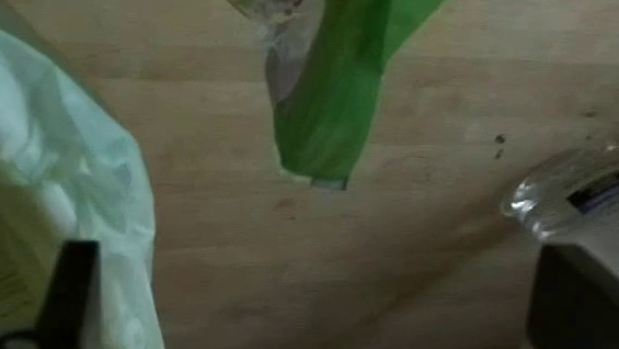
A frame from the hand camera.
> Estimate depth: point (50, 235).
0.208 m
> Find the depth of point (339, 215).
0.614 m
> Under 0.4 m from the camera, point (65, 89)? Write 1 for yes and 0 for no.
1
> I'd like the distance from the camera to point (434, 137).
0.602 m
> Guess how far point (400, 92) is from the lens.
0.556 m
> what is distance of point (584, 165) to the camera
0.675 m
